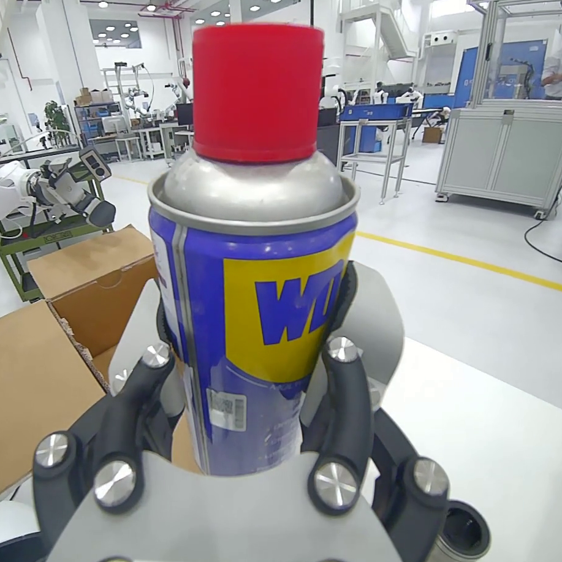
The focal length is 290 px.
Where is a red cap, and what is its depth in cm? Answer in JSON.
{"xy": [257, 77], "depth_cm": 6.1}
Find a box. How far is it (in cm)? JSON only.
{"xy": [40, 362], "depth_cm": 35.4}
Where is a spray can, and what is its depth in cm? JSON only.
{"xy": [255, 219], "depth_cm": 6.9}
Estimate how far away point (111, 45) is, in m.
5.481
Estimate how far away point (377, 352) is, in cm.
8.5
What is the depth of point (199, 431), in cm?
11.6
